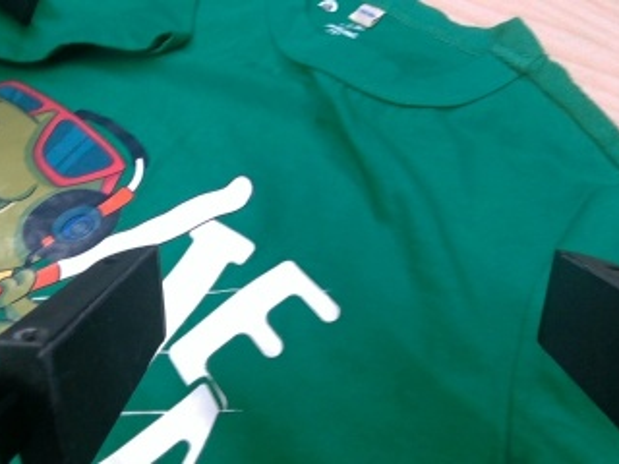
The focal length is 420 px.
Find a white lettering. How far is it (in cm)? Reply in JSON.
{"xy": [256, 290], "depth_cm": 13.4}
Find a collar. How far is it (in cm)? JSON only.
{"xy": [403, 66], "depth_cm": 18.4}
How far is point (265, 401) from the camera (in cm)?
11.7
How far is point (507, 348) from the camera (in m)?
0.12
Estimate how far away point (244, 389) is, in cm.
11.9
